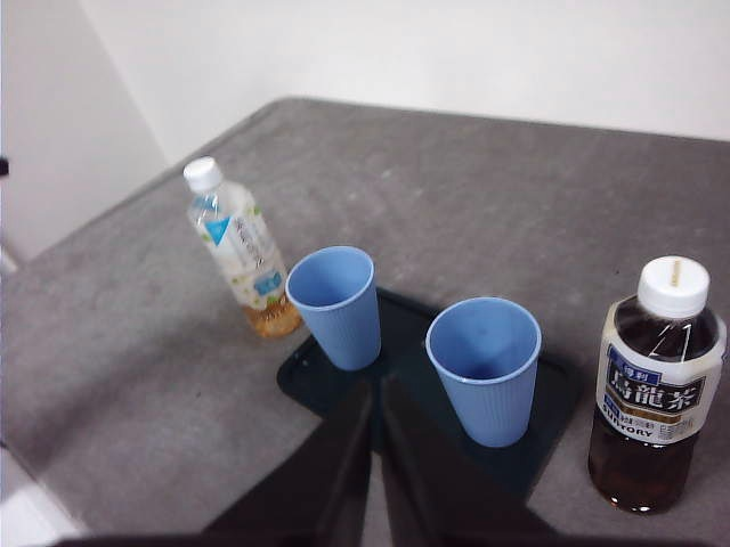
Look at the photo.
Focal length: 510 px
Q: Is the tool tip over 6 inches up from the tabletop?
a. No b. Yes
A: b
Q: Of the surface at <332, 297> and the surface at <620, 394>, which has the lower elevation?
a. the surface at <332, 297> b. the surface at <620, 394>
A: a
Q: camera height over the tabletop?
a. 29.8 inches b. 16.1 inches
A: b
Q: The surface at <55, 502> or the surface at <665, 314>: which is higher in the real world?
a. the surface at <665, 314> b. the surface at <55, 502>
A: a
